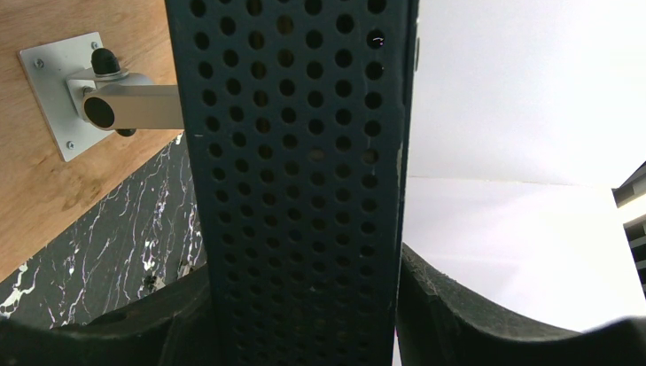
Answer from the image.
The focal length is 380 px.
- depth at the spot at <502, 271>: 95.8 centimeters
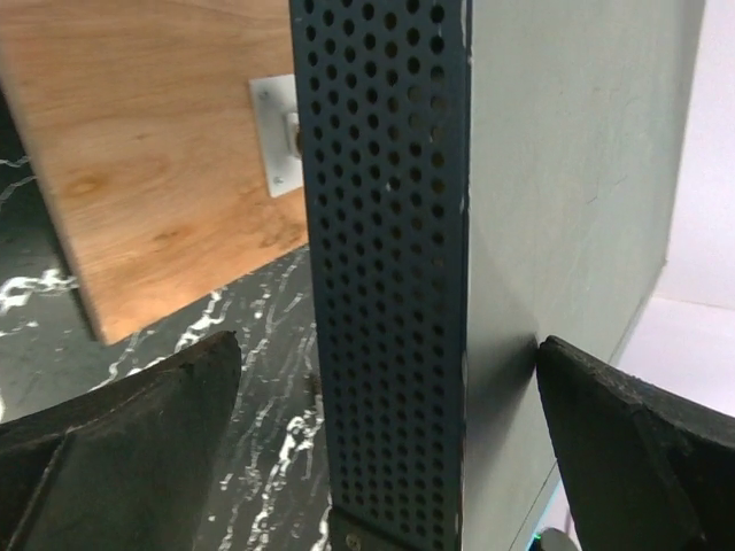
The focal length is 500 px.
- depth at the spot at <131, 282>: 35.5 centimeters
